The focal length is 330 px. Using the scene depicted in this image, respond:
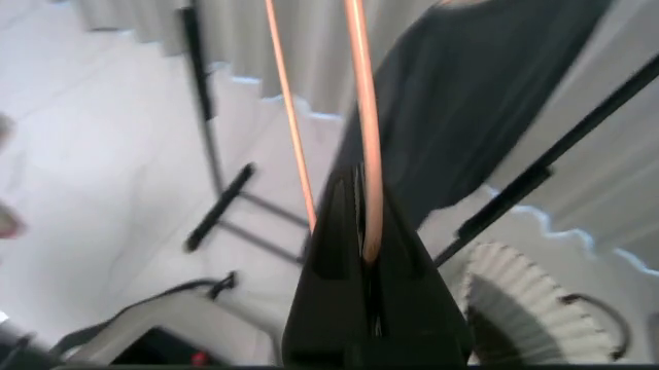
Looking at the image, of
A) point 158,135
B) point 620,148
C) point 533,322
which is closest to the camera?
point 533,322

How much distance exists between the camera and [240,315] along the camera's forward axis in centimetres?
104.2

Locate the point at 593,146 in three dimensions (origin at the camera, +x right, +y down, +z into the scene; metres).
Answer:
(0.920, -0.125, 1.119)

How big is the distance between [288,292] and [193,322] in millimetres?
371

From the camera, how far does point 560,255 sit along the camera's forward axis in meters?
1.364

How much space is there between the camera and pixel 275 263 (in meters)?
1.146

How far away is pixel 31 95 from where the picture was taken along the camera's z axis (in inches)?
52.81

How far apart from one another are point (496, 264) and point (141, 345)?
88.2cm

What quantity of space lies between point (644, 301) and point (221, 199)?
171.8 cm

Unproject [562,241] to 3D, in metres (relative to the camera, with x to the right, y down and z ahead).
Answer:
(1.020, 0.251, 1.405)

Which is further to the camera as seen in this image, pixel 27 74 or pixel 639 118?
pixel 27 74

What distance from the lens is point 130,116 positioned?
138.0cm

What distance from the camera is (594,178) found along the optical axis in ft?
3.933

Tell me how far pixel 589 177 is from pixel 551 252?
34.9 centimetres

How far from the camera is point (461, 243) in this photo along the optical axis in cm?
78.9

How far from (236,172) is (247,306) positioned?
0.530 m

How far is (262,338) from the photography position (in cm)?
79.3

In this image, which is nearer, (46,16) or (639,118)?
(639,118)

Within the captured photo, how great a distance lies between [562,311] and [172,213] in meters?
1.209

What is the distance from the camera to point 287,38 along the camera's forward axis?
1339 millimetres

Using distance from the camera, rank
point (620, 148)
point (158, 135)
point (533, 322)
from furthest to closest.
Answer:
point (158, 135)
point (620, 148)
point (533, 322)

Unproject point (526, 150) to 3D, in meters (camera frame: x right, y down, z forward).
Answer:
(0.764, -0.124, 1.248)

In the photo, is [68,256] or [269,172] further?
[269,172]
